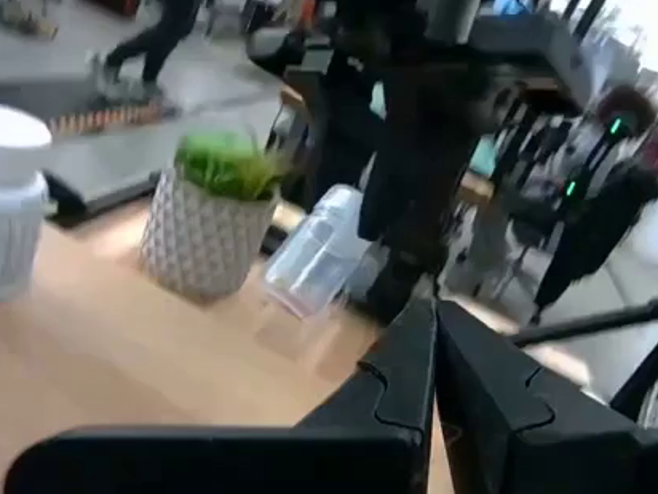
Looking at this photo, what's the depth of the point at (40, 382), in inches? 11 inches, roughly.
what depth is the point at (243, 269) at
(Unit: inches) Depth: 25 inches.
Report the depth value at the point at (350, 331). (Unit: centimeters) About 67 centimeters.
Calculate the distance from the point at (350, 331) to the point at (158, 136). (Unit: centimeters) Roughly 270 centimeters in a straight line.
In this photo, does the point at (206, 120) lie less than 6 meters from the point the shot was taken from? Yes.
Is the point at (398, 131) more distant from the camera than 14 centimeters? Yes.
